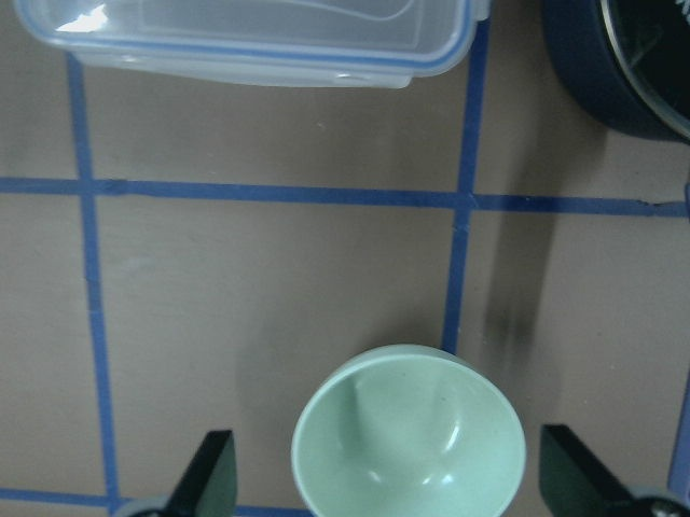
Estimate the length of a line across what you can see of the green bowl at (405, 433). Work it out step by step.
True size ≈ 12.7 cm
Edge pixels: (295, 430), (522, 430)
Size in the image = 522 - 295 = 227 px
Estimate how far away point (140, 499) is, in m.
0.374
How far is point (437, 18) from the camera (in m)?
0.214
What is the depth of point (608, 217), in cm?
30.2
